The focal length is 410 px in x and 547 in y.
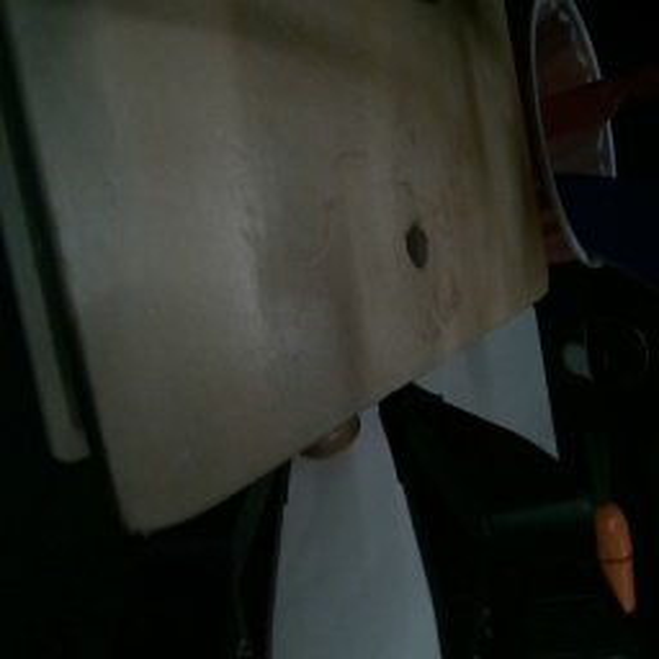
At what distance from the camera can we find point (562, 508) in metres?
0.072

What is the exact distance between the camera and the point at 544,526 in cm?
7.1

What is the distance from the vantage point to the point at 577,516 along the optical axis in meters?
0.071

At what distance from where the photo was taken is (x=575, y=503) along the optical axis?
0.072m

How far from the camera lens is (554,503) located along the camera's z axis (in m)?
0.072

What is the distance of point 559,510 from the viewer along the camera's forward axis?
72mm

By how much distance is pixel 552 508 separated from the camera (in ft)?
0.235
